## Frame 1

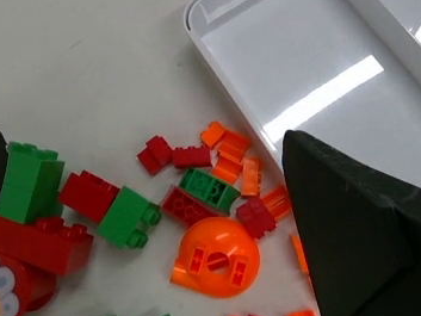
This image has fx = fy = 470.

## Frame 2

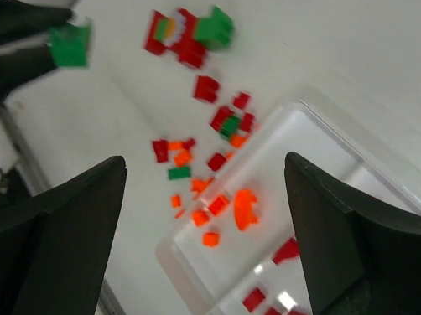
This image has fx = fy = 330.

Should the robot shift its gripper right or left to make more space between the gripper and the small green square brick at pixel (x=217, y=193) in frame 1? left
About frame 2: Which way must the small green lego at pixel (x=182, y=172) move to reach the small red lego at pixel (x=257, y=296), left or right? right
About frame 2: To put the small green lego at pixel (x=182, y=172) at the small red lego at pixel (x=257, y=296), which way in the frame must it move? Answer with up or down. down
